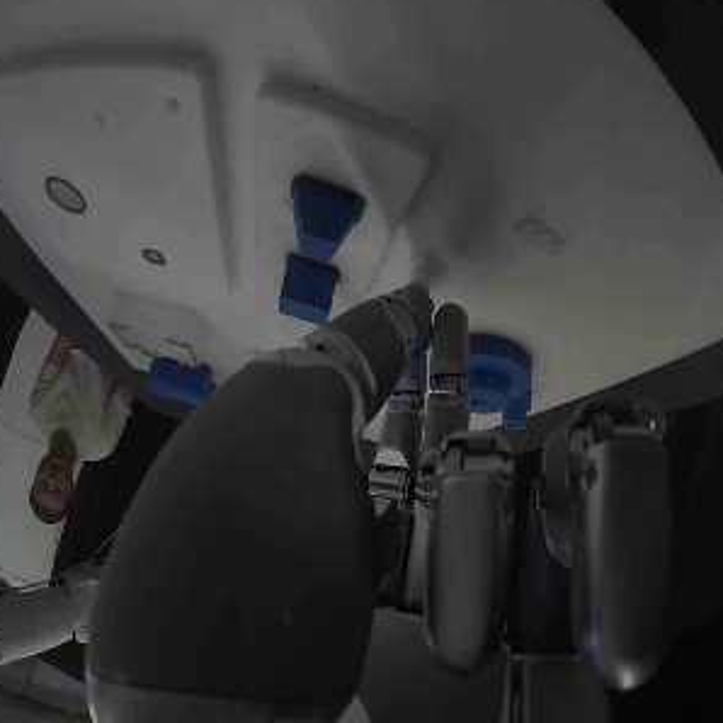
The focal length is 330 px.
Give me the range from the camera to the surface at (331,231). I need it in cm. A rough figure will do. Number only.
9
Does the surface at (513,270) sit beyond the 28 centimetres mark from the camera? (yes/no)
No.
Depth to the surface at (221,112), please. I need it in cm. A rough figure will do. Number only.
8
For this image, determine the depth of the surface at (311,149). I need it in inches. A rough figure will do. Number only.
3
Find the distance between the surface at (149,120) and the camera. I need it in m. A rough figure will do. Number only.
0.08
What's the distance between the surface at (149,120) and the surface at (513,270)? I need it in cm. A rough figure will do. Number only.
13
